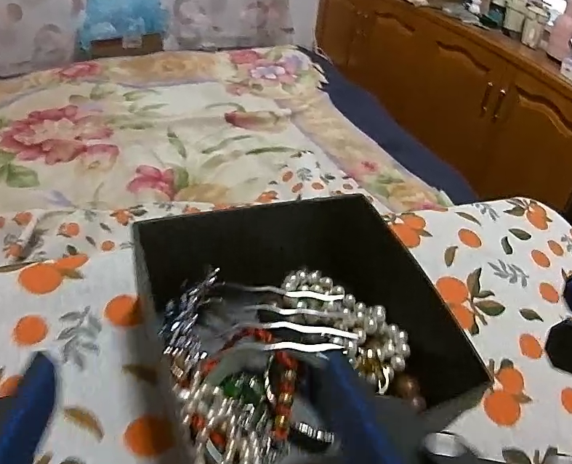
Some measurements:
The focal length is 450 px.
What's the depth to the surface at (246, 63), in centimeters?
129.6 cm
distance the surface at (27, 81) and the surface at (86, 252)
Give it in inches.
30.4 in
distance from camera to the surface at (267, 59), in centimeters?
133.3 cm
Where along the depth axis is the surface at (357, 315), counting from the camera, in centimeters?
23.2 cm
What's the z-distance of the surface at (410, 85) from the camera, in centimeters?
169.6 cm
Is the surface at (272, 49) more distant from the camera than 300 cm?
No
